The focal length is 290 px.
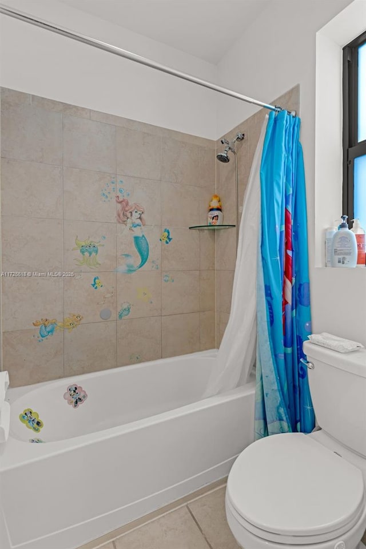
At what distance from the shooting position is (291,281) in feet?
5.08

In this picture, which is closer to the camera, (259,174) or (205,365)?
(259,174)

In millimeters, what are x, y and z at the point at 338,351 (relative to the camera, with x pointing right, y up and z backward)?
(637, -317, -1201)

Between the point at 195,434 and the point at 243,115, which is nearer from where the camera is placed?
the point at 195,434

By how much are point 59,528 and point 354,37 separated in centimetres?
263

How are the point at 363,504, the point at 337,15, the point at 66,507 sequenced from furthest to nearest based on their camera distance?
the point at 337,15 > the point at 66,507 > the point at 363,504

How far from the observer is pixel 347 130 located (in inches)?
61.5

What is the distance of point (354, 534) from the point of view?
2.95 feet

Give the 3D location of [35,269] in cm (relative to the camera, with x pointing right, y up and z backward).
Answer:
(-87, 3, -173)

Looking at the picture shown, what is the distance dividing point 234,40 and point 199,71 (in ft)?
1.01

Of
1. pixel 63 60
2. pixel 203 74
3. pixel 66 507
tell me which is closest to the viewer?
pixel 66 507

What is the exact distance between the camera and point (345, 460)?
3.64 feet

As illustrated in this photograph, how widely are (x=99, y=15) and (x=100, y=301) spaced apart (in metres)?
1.80

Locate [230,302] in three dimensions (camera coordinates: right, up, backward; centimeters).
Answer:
(35, -21, -220)

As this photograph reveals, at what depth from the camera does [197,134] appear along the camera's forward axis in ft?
7.33

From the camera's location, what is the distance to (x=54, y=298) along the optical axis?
5.86 feet

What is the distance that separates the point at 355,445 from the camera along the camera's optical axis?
113 centimetres

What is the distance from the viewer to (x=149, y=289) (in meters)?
2.08

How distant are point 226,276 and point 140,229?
731 millimetres

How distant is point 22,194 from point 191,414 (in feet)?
4.93

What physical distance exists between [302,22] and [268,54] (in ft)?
0.85

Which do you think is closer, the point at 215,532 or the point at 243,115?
the point at 215,532

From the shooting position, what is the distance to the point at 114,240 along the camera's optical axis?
6.38 feet
